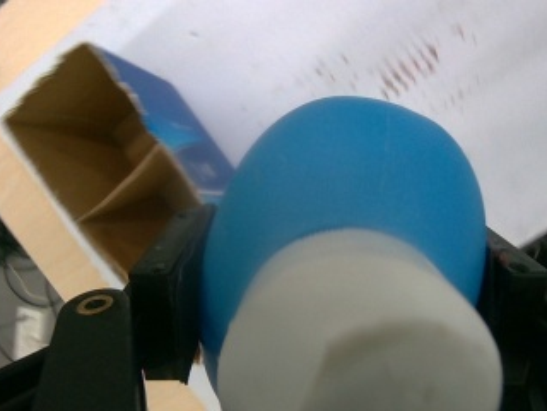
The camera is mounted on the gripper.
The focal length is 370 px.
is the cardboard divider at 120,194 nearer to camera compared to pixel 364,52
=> Yes
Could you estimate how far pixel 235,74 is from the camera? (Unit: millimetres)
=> 429 mm
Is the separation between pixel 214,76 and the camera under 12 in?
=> No
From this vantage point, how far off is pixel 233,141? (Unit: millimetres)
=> 441 mm
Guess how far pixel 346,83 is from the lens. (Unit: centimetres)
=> 41.4 cm
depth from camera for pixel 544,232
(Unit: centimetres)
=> 41.2 cm
